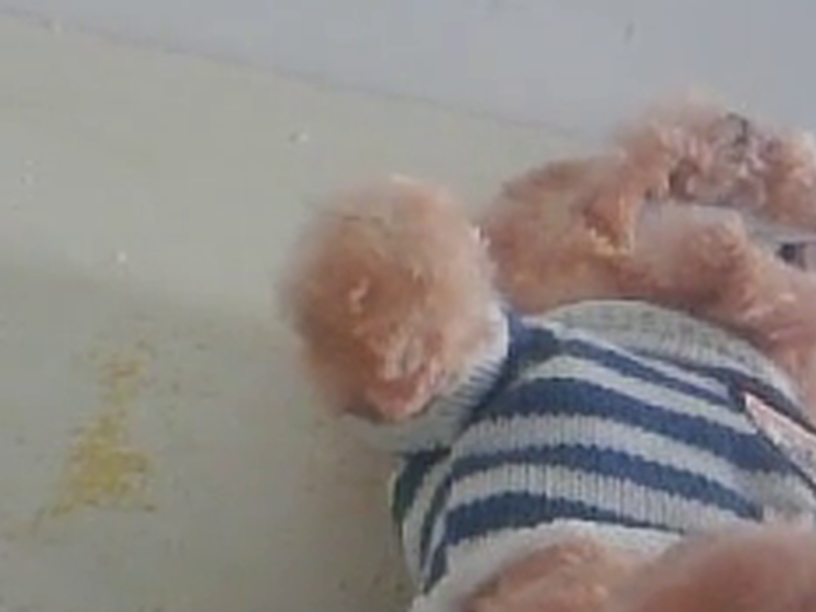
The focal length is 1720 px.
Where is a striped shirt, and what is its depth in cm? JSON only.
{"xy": [621, 424], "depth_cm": 36.2}
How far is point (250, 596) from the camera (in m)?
0.414
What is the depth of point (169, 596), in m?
0.408
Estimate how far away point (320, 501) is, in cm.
45.0
